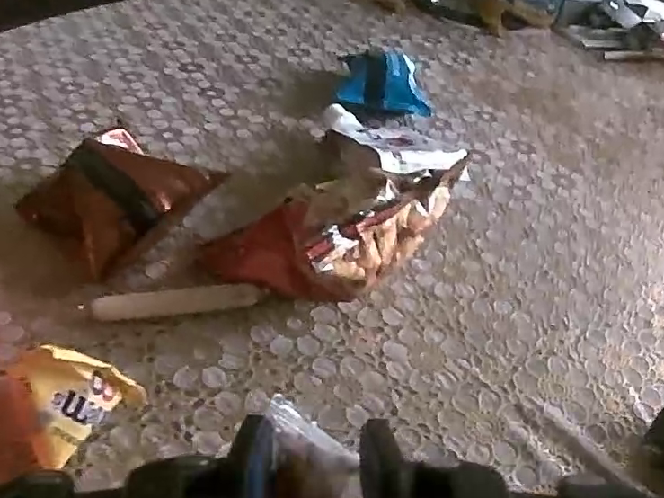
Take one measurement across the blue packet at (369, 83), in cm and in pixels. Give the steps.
Real size ≈ 5.8 cm
Edges: (338, 84), (417, 82)
Apparent size = √((417 - 338)² + (84 - 82)²) = 79 px
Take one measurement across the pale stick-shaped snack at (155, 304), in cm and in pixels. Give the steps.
Real size ≈ 8.6 cm
Edges: (90, 311), (266, 293)
Apparent size = √((266 - 90)² + (311 - 293)²) = 177 px
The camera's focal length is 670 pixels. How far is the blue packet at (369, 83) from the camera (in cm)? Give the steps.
Depth = focal length · real size / apparent size = 670 · 5.8 / 79 = 49.2 cm
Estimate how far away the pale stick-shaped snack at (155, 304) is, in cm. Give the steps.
Depth = focal length · real size / apparent size = 670 · 8.6 / 177 = 32.6 cm
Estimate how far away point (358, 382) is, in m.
0.308
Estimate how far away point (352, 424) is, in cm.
28.9
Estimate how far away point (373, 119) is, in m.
0.486
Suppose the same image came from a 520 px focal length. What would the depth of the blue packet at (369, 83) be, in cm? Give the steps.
Depth = focal length · real size / apparent size = 520 · 5.8 / 79 = 38.2 cm
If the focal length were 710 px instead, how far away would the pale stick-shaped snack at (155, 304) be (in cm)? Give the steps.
Depth = focal length · real size / apparent size = 710 · 8.6 / 177 = 34.5 cm
